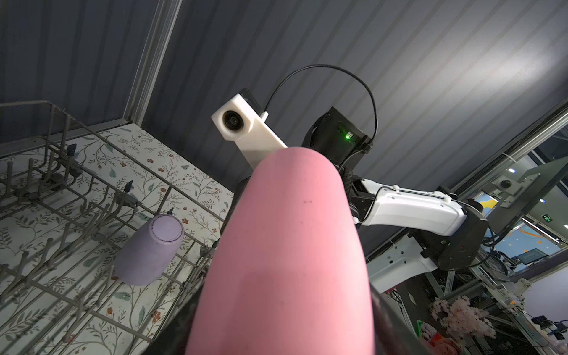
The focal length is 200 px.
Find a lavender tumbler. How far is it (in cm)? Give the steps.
Position in the image: (144, 256)
Edge pixels: (132, 236), (168, 264)
Size in pixels = √((168 - 132)² + (264 - 236)²) = 46 px
Actual size ≈ 6.7 cm
Depth = focal length · actual size / size in pixels = 200 · 6.7 / 46 = 29.1 cm
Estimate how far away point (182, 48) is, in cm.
58.7
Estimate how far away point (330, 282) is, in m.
0.069
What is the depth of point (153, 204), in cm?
49.4
